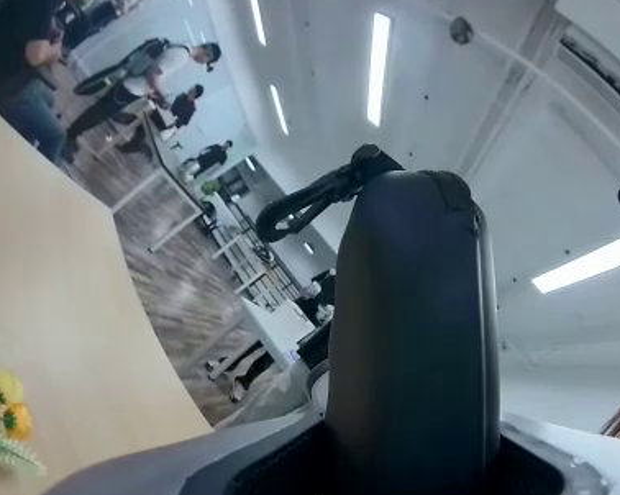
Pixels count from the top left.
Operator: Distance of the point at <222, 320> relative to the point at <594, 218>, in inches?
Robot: 162.9 inches
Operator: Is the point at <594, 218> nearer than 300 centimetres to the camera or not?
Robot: Yes
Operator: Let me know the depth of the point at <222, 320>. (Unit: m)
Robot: 3.032 metres
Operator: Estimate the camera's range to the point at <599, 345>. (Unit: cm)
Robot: 139.1 centimetres
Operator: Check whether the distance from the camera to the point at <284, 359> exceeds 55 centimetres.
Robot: Yes
